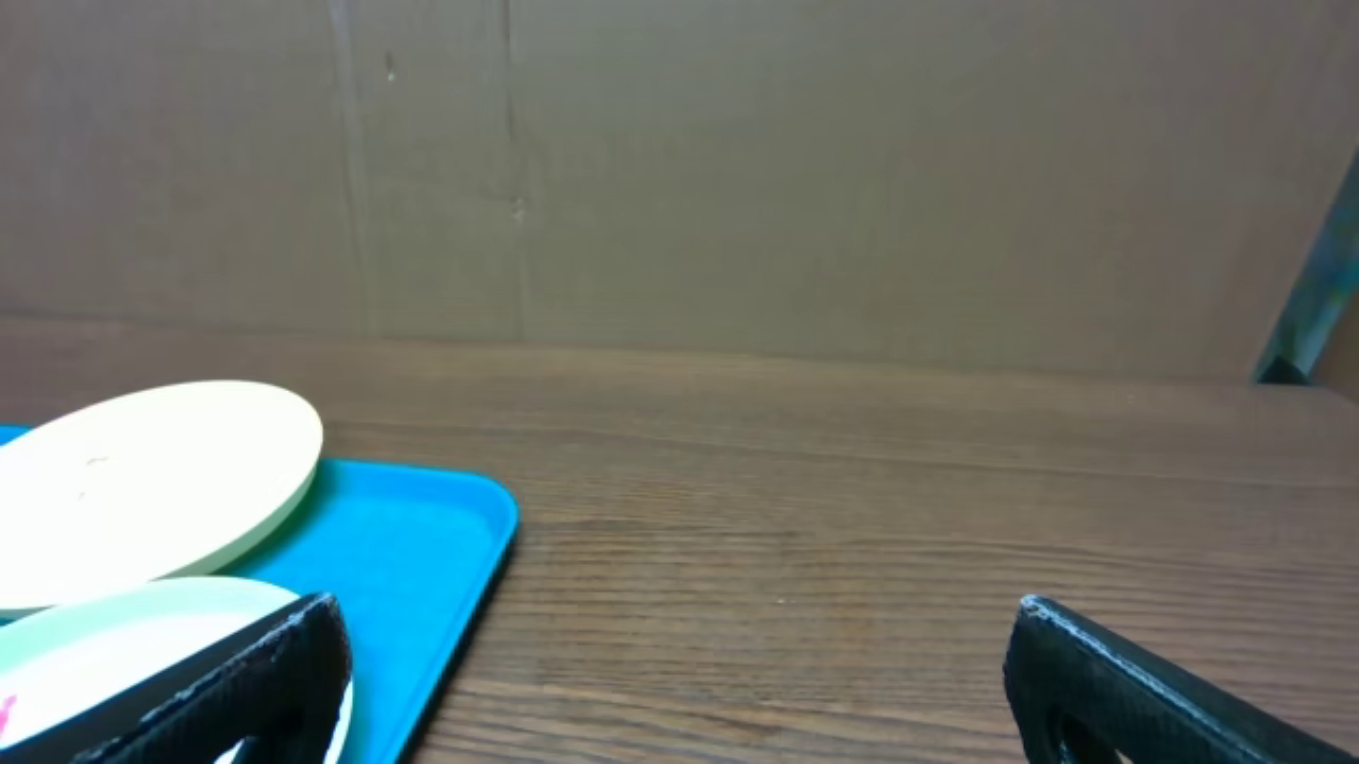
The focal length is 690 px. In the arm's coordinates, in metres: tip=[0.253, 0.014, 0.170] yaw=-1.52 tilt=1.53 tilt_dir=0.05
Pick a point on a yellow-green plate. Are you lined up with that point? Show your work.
Yellow-green plate: at (147, 478)
Spot straight below the gripper: below the picture
Offset right in the picture ≈ -0.309 m
Offset up in the picture ≈ 0.264 m
Picture right, in the arm's axes = (cos(yaw), sin(yaw)) = (cos(-1.52), sin(-1.52)) = (0.051, -0.999)
Picture up, in the arm's axes = (-sin(yaw), cos(yaw)) = (0.999, 0.051)
Move = offset right × picture right + offset up × picture up = -0.309 × (0.051, -0.999) + 0.264 × (0.999, 0.051) = (0.248, 0.322) m
Goal = tip + move = (0.253, 0.014) + (0.248, 0.322) = (0.501, 0.336) m
Distance to move = √(0.248² + 0.322²) = 0.406 m
Lined up (within 0.02 m)? 0.406 ≥ 0.02, so no
